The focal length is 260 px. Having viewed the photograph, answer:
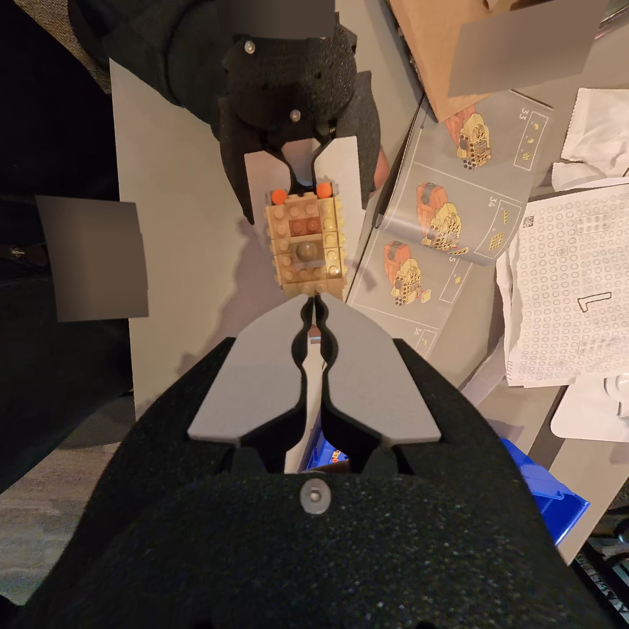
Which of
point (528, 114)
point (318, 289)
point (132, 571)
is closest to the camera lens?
point (132, 571)

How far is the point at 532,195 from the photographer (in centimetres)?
28.3

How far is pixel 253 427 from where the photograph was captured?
6.5 cm

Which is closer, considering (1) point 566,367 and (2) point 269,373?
(2) point 269,373

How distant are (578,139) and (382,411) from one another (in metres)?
0.37

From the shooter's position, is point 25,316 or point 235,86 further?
point 25,316

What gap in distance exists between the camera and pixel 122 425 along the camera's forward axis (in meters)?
0.45

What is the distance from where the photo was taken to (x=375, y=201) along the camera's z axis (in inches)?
11.00

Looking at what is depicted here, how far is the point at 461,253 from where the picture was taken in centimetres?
27.1

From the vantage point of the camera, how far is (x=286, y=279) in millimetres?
143

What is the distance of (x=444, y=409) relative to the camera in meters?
0.07

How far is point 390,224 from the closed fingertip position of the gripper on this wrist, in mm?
158

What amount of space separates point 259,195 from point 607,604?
8.106 feet

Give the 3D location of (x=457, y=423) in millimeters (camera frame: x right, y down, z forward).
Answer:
(37, 28, 68)

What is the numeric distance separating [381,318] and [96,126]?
0.35 metres

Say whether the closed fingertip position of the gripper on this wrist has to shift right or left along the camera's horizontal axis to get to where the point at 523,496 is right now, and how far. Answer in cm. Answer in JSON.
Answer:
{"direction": "right", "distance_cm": 4.3}

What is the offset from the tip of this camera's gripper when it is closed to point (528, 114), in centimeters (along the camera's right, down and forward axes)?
(20.9, -18.5, 11.3)

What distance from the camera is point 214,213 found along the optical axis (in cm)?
27.6

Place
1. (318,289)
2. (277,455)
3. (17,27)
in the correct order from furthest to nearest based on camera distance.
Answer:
(17,27) > (318,289) > (277,455)

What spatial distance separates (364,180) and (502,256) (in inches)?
9.30

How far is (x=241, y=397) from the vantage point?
0.07m

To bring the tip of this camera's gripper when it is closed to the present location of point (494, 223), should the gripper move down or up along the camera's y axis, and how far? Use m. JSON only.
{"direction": "up", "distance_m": 0.078}

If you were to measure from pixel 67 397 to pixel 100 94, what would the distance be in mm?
306

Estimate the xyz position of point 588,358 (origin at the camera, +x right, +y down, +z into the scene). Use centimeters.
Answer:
(31.3, 5.0, 30.2)

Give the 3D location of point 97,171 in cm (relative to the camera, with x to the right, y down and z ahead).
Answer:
(-21.5, -14.2, 26.1)

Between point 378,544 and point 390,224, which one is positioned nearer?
point 378,544

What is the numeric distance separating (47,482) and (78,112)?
197.7 cm
